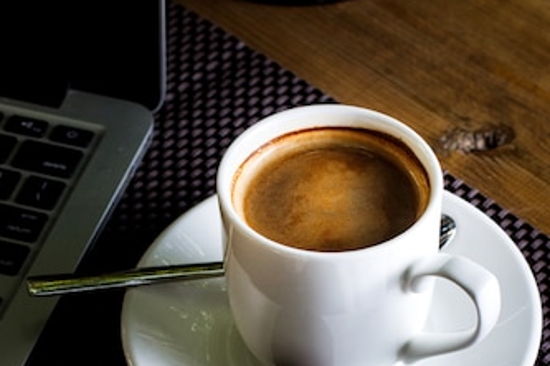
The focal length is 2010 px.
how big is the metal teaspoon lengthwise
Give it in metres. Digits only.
0.16
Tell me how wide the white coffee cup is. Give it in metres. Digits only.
0.09
